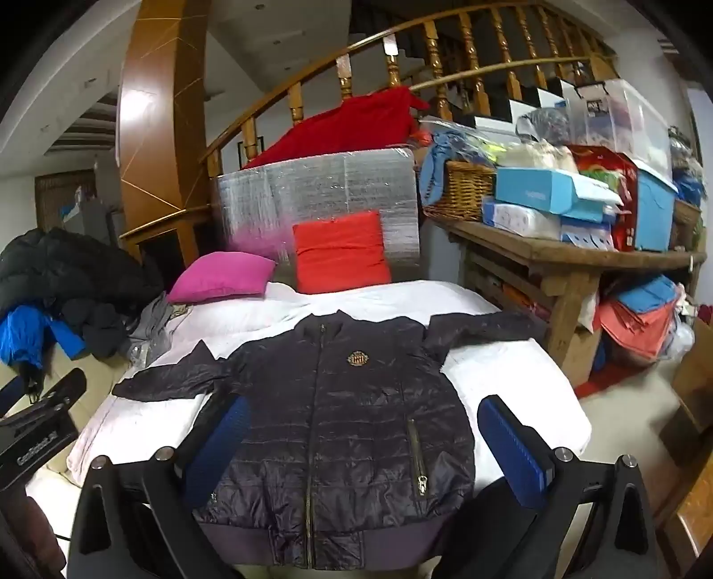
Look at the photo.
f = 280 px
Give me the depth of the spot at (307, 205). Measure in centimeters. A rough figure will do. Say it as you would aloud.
One hundred twenty-two centimetres.
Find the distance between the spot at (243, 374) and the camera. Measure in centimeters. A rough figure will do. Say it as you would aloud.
Sixty centimetres.
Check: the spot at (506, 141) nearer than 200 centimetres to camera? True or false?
True.
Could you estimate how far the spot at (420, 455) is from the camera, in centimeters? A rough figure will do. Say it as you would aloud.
Thirty-eight centimetres.
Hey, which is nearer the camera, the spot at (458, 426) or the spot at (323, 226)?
The spot at (458, 426).
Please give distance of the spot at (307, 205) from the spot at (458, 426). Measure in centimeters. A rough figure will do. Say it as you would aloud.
One hundred fifteen centimetres.
